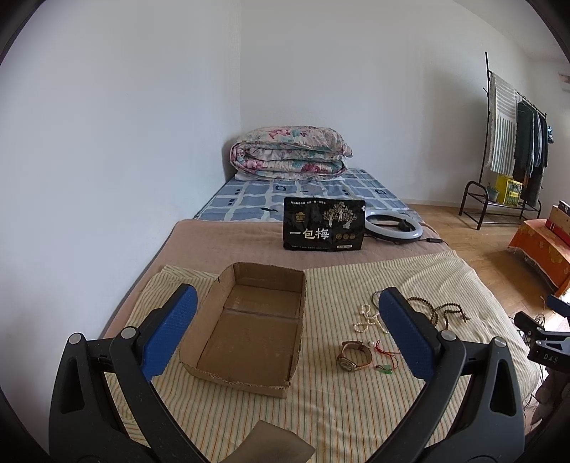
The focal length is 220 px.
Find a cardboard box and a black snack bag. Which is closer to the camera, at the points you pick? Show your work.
Cardboard box: pixel (242, 338), depth: about 35.9 cm
Black snack bag: pixel (315, 224), depth: about 61.5 cm
Depths: 35.9 < 61.5
Answer: cardboard box
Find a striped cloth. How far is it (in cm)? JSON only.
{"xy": [337, 401], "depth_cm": 25.1}
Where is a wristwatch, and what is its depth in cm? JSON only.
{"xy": [345, 364], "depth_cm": 30.4}
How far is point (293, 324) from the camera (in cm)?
39.2
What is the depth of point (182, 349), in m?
0.270
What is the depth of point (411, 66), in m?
1.328
